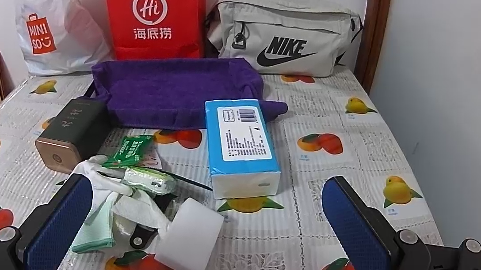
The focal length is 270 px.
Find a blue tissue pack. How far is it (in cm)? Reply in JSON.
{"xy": [245, 168], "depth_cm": 33.0}
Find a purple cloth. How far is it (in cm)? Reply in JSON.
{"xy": [163, 94], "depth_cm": 57.2}
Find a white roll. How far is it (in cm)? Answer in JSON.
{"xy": [185, 247], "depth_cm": 26.8}
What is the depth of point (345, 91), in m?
0.59
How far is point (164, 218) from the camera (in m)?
0.30
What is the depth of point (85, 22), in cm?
61.1
